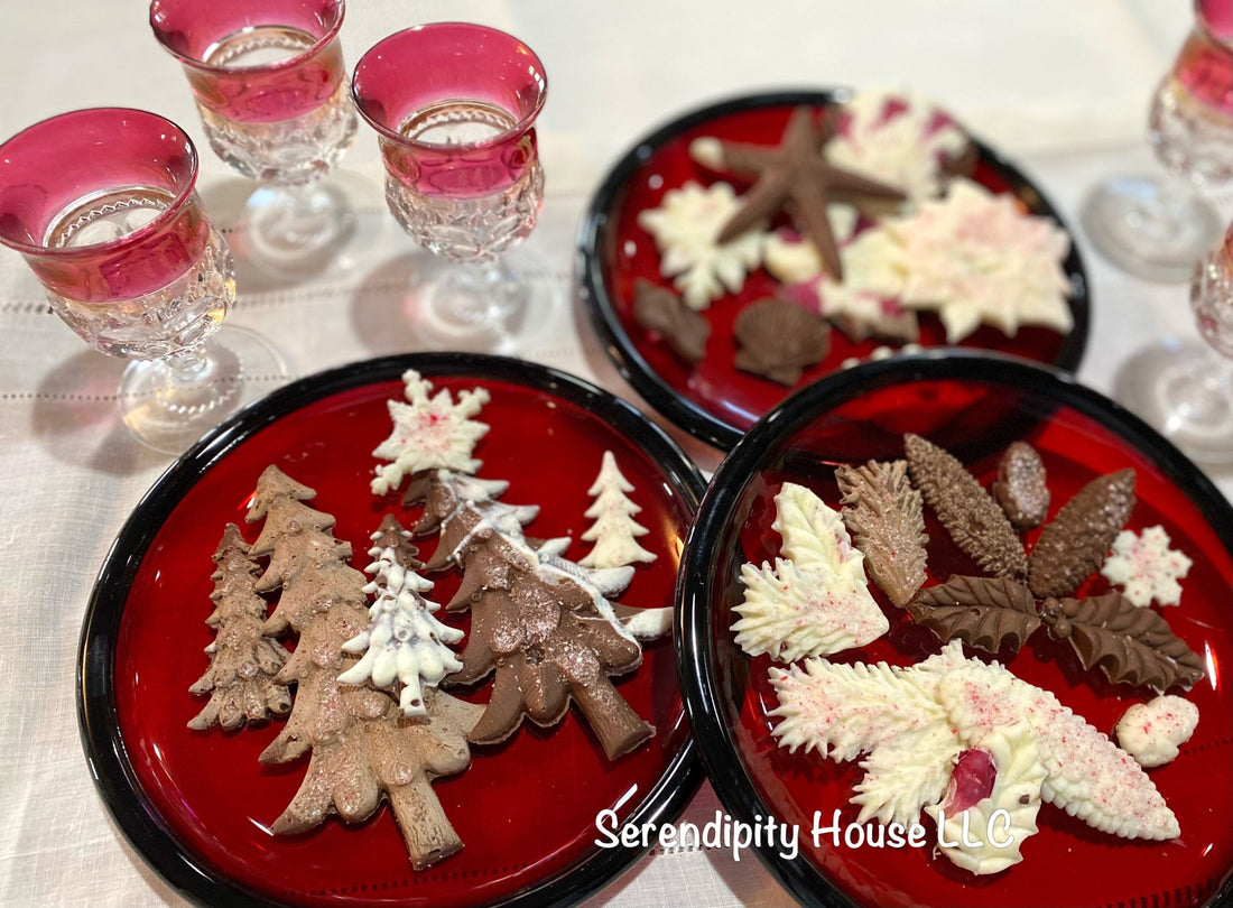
Q: What gripper opening do I need for the chocolate starfish (inches)?
A: 3.0 in wide.
Q: Give me the range from the camera to the red glass plate seen at (715, 377). Measure in inches.
A: Roughly 19.5 in.
Q: Determine the physical width of the milk chocolate piece seen at (337, 707). Measure in inches.
A: It measures about 2.5 in.
Q: Figure out the length of the milk chocolate piece seen at (337, 707). Measure in inches.
A: Best guess, 4.7 in.
Q: Quick one: the red glass plate seen at (715, 377) or the glass goblet foot seen at (197, 388), which is bigger?
A: The red glass plate, I'd say.
